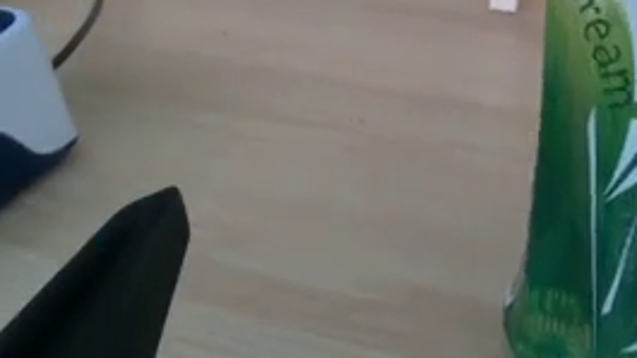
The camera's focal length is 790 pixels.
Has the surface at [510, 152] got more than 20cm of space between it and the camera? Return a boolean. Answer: true
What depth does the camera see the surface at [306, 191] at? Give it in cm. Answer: Somewhere near 36.6cm.
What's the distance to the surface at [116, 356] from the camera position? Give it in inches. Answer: It's 3.8in away.
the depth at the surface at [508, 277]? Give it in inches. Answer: The surface at [508, 277] sits about 12.0in away.
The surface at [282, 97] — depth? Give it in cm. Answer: Maybe 43.7cm.
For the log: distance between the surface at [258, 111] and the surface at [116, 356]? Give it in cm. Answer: roughly 33.4cm
